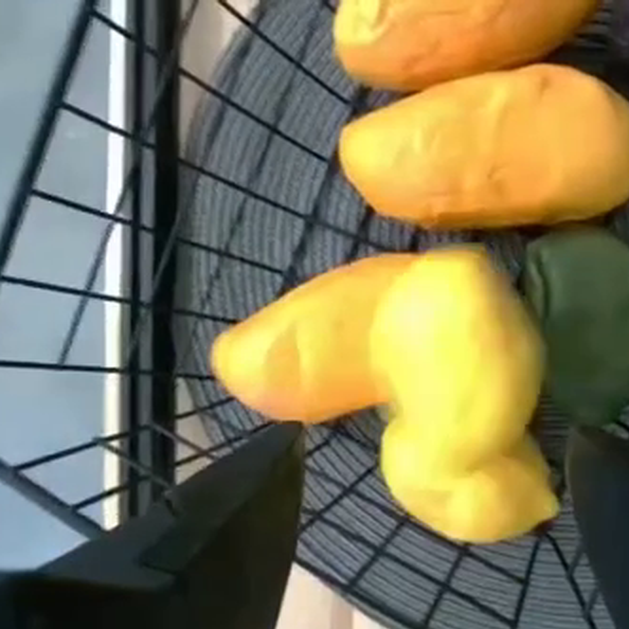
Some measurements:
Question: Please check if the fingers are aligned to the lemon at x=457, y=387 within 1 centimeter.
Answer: No.

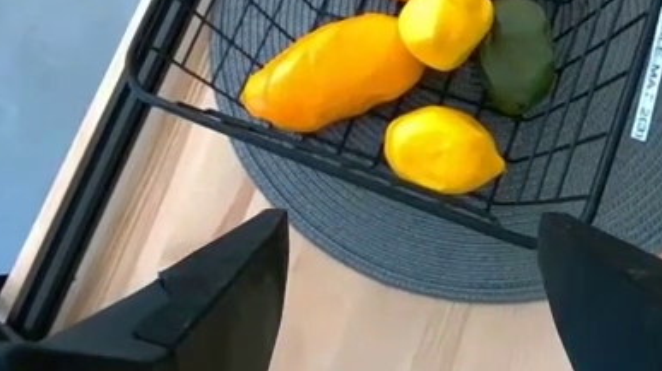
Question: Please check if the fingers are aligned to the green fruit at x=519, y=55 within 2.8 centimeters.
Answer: No.

